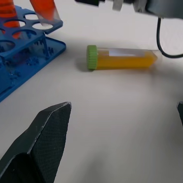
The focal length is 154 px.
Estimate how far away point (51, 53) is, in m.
0.24
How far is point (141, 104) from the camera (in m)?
0.20
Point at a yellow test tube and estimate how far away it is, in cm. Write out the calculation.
Location: (122, 59)
Opposite edges: (122, 48), (122, 68)
Size in pixels = 68 − 48 = 20 px
Actual size ≈ 3.2 cm
Depth = focal length × actual size ÷ size in pixels = 154 × 3.2 ÷ 20 = 24.6 cm
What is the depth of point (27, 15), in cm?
26.7
